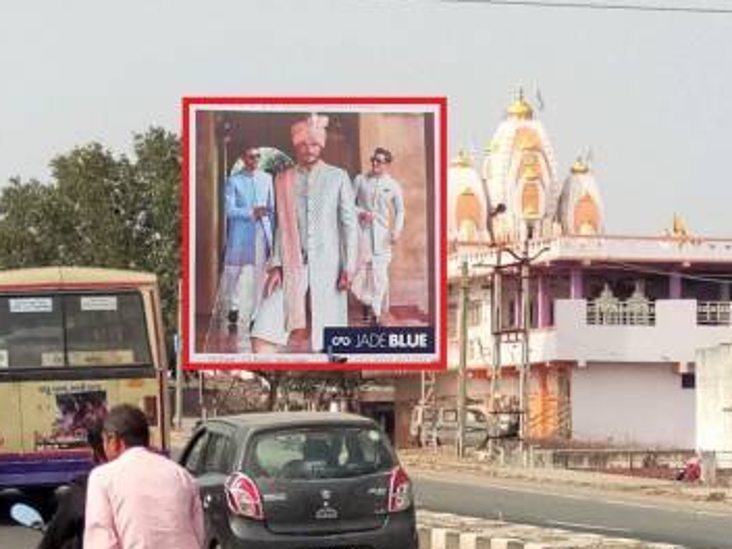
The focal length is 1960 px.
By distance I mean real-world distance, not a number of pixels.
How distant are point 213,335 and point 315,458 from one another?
18385mm

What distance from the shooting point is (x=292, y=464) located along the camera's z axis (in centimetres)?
1594

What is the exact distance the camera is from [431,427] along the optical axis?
5903 cm

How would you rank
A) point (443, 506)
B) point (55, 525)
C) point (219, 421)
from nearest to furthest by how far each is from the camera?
point (55, 525) → point (219, 421) → point (443, 506)

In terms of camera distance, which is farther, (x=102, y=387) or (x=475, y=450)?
(x=475, y=450)

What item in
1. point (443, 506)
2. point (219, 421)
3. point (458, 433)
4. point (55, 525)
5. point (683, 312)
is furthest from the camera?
point (683, 312)

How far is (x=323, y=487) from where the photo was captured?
15.8 meters

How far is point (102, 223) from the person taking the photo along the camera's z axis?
68.5 meters

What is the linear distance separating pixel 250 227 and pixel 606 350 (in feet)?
100

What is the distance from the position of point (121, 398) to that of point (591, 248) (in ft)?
129

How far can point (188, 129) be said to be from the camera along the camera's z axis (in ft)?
112

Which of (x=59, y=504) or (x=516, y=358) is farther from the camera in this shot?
(x=516, y=358)

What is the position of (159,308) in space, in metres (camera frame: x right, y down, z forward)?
(-2.75, 0.46, 26.01)

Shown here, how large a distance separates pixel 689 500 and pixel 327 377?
28057 millimetres

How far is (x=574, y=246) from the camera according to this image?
2502 inches

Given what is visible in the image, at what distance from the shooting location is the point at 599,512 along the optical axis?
31790mm

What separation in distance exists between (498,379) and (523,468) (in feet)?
47.4

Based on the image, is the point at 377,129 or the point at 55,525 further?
the point at 377,129

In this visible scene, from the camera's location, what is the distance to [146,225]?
69810 mm

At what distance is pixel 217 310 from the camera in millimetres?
34184

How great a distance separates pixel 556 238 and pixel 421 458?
43.5ft

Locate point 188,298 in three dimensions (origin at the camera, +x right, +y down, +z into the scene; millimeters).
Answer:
(-3086, 415, 33921)

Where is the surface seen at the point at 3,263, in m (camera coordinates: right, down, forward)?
(-12.72, -0.40, 68.34)
